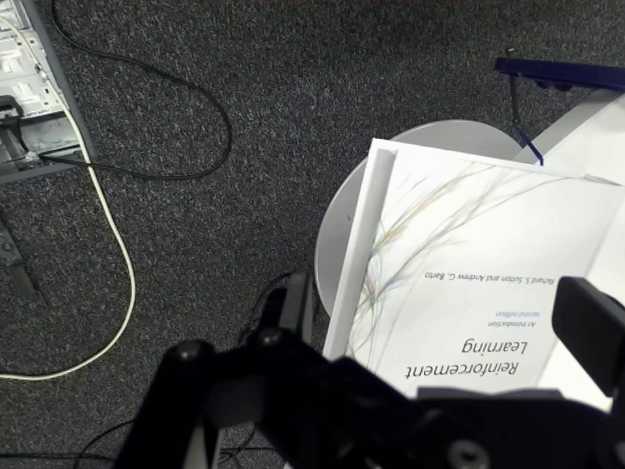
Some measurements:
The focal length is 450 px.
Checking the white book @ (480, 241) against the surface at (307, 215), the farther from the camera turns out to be the surface at (307, 215).
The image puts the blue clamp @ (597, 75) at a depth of 0.316 meters.
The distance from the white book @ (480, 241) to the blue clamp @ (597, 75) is 0.164 meters.
